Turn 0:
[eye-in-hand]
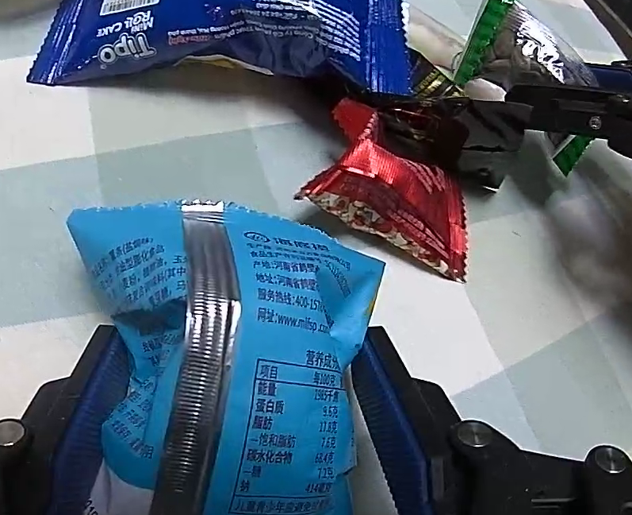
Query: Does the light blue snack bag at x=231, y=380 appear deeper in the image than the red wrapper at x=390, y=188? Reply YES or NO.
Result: NO
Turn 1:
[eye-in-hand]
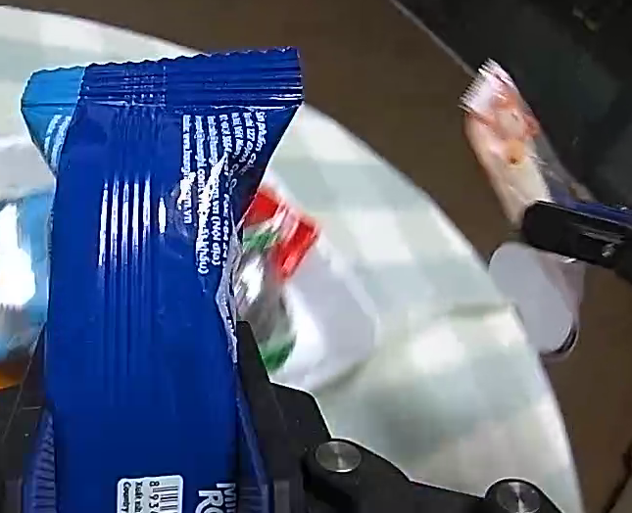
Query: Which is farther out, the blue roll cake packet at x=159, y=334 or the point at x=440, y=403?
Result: The point at x=440, y=403
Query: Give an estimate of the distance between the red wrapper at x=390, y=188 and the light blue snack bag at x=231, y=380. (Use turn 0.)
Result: 10.0 cm
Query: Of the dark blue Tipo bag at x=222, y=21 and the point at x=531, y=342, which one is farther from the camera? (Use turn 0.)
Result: The point at x=531, y=342
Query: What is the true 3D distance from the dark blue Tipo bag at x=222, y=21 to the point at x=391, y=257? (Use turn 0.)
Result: 10.8 cm
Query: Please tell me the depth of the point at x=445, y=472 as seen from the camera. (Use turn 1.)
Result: 37.7 cm
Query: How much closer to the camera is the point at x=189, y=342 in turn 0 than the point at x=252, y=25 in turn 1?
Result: 175.7 cm
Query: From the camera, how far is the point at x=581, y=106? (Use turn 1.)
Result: 246.3 cm
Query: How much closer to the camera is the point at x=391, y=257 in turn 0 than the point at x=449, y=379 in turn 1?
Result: 24.7 cm
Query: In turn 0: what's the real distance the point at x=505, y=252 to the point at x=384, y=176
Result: 7.4 cm
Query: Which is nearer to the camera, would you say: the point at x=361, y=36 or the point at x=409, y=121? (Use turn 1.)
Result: The point at x=409, y=121
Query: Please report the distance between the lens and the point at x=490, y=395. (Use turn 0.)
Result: 17.0 cm
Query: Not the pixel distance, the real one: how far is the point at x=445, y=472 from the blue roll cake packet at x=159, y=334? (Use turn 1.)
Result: 32.7 cm
